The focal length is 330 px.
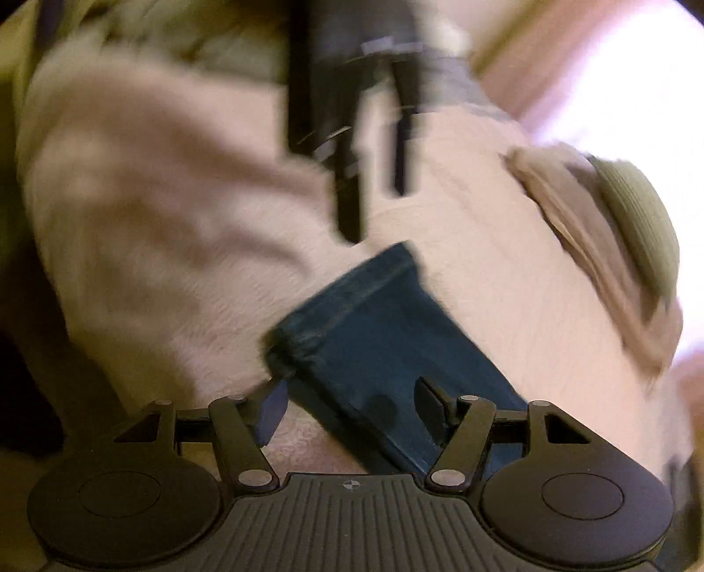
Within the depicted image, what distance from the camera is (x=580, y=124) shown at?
1.262 meters

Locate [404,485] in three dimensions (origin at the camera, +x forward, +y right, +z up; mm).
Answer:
(58, 10, -35)

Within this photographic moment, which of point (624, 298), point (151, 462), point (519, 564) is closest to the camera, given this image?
point (519, 564)

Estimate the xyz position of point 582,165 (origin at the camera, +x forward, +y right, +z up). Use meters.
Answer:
(0.647, 0.593, 0.367)

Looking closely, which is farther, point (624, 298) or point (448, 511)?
point (624, 298)

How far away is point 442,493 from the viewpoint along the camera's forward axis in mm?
56

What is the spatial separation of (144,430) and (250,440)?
32 millimetres

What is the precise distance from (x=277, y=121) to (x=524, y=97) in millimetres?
1862

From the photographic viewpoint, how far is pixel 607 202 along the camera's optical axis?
627mm

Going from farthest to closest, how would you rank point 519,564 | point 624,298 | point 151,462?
point 624,298 > point 151,462 > point 519,564

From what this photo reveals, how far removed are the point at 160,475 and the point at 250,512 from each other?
0.070 ft

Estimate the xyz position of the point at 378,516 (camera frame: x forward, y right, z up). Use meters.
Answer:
(0.049, 0.004, -0.037)

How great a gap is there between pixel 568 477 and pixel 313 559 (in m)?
0.052

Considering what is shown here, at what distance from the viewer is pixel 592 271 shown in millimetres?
610

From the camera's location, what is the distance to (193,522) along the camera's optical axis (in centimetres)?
4.2

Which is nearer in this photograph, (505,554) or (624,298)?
(505,554)

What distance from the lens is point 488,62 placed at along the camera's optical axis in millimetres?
1463

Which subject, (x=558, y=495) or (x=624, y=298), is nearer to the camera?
(x=558, y=495)

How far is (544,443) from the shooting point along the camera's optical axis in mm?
64

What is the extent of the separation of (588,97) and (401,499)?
2.020 metres

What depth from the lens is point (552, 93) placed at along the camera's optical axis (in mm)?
1303

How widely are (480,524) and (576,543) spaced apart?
18mm

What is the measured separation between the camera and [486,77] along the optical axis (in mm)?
1521
